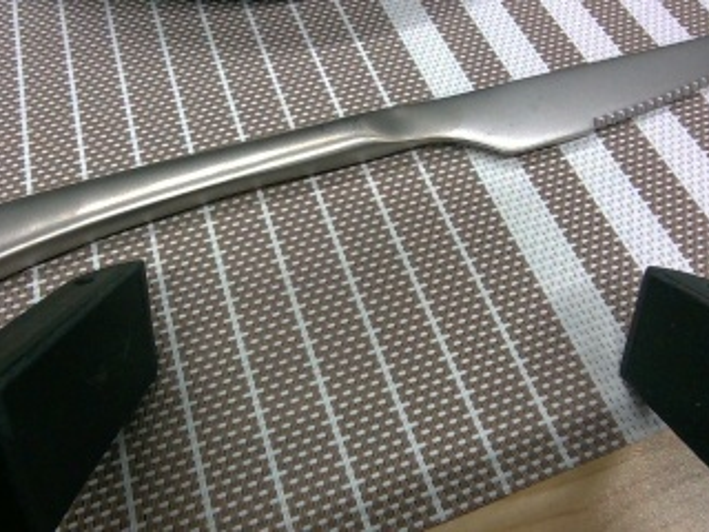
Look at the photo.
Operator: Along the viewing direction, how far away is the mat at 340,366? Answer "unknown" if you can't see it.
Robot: 96 millimetres
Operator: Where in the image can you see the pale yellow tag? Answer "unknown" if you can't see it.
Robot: unknown
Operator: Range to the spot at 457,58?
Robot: 133 millimetres
